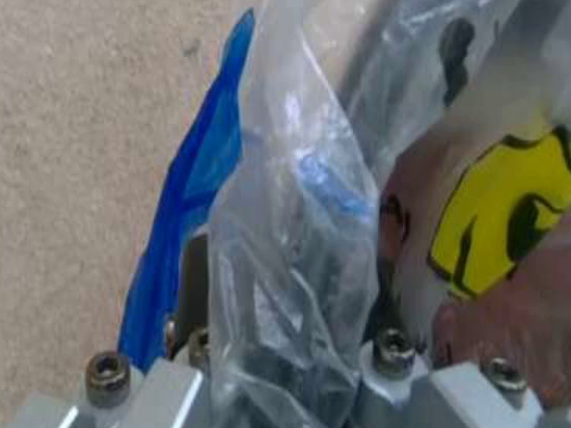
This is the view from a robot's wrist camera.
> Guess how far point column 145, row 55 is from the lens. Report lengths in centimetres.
32.4 centimetres
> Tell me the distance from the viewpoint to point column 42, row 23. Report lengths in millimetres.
304 millimetres
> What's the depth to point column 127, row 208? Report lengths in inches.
12.1 inches
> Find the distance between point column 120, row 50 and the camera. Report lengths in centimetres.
31.9 centimetres
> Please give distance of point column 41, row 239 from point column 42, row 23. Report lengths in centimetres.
10.3 centimetres
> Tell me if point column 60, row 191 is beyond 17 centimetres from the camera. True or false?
True
